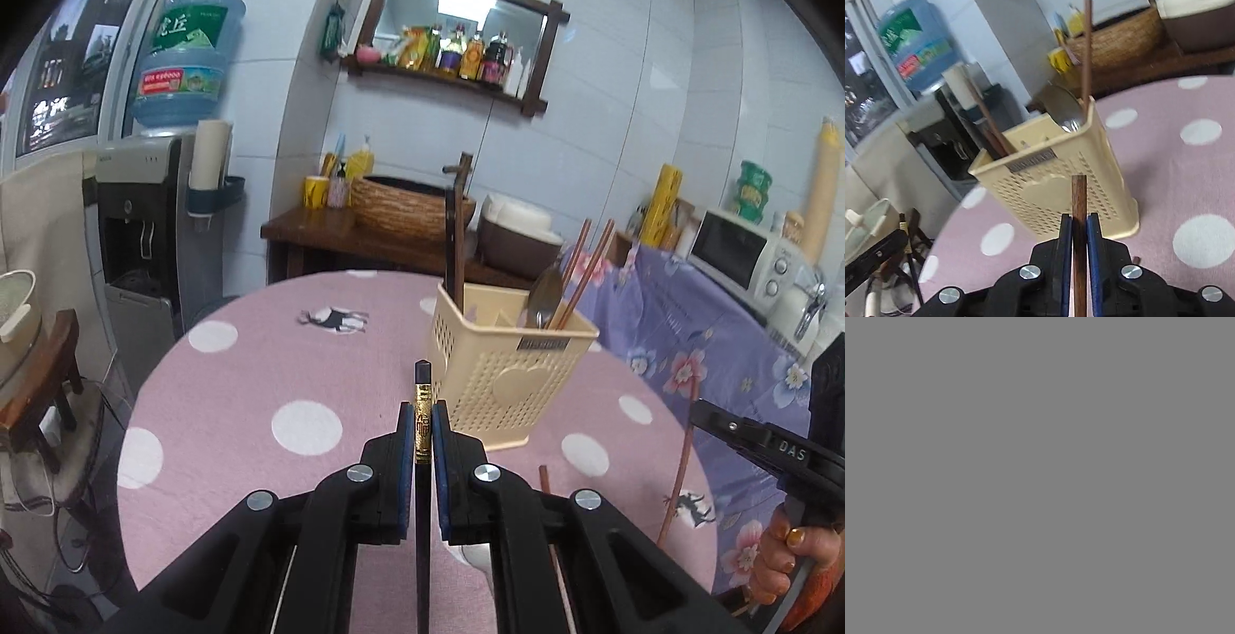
> Estimate the distance from the camera to the brown wooden chopstick located at x=1079, y=204. (in inches)
4.6 inches
> What's the camera-distance offset of point x=1035, y=60 beyond point x=1223, y=137? (in inches)
31.0 inches
> distance camera point x=1133, y=161
(in inches)
15.6 inches
> How far apart are point x=1223, y=137 and point x=876, y=16 in real space, point to point? (in inches)
58.4 inches
> If I'm looking through this camera, how far away is point x=938, y=10? (in inches)
37.9 inches
